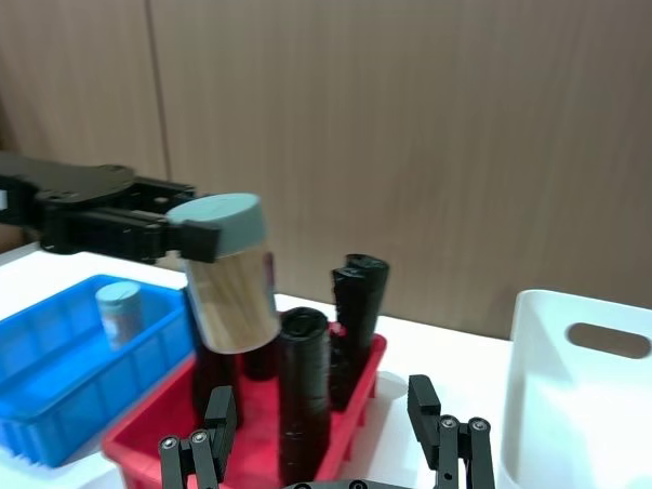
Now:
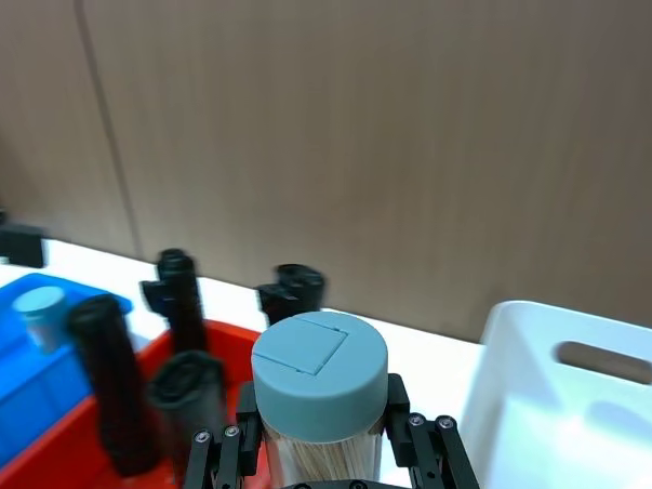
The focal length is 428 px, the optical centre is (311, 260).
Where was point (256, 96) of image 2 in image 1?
[309, 124]
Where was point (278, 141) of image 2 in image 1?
[325, 162]
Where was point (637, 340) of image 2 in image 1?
[634, 318]
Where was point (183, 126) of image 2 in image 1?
[239, 148]
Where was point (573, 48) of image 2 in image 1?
[573, 91]
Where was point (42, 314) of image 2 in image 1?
[122, 303]
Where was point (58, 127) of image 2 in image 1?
[117, 148]
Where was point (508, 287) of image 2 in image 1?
[522, 286]
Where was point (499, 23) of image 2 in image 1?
[516, 71]
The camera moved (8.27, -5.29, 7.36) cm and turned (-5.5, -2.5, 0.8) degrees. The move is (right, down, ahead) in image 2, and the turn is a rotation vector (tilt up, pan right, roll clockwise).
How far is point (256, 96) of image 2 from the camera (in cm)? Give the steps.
Same point in image 1: (309, 124)
Lens distortion: small
With the camera's turn undone = (309, 124) rotated by (5.5, 2.5, -0.8) degrees = (326, 77)
Shift in x = 326 − 256 = 70 px
Pixels from centre = 326 − 311 = 15 px
Depth = (focal length × move right − pixels from centre × move ahead) ÷ shift = (428 × 8.27 − 15 × 7.36) ÷ 70 = (3539.56 − 110.4) ÷ 70 = 3429.16 ÷ 70 = 49.0 cm
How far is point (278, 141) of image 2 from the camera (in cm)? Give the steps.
Same point in image 1: (325, 162)
Lens distortion: small
With the camera's turn undone = (325, 162) rotated by (5.5, 2.5, -0.8) degrees = (343, 117)
Shift in x = 343 − 278 = 65 px
Pixels from centre = 343 − 311 = 32 px
Depth = (focal length × move right − pixels from centre × move ahead) ÷ shift = (428 × 8.27 − 32 × 7.36) ÷ 65 = (3539.56 − 235.52) ÷ 65 = 3304.04 ÷ 65 = 50.8 cm
